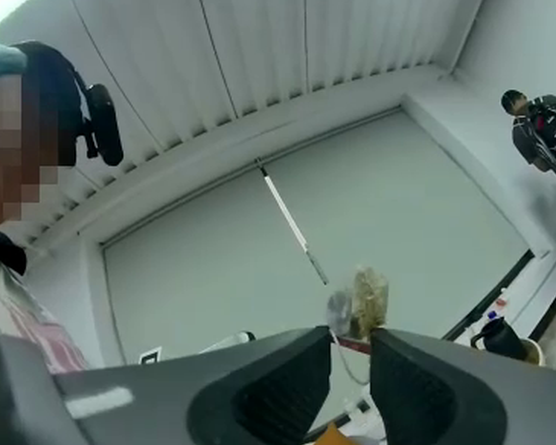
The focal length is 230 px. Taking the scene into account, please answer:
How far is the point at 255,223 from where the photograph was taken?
6.344 feet

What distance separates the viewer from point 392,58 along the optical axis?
1997mm

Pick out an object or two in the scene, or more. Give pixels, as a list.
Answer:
- tea bag (360, 296)

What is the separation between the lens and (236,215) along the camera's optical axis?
6.566 feet

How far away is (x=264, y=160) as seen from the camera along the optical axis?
2.183m

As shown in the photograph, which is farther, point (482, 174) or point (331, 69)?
point (331, 69)

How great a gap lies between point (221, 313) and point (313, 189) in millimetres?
1210

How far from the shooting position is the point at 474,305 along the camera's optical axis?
1274 millimetres

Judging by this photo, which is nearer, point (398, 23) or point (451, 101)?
point (398, 23)

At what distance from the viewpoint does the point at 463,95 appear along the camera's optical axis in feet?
6.466

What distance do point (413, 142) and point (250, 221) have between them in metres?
1.796

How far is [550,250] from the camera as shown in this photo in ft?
3.503

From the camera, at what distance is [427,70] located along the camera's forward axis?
2.130 metres

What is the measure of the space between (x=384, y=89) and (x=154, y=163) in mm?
2380

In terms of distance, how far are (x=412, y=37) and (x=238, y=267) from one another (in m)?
2.878

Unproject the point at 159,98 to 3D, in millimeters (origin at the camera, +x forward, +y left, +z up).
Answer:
(1677, 964, 923)

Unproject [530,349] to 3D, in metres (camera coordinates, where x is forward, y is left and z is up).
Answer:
(0.496, -0.957, -0.552)
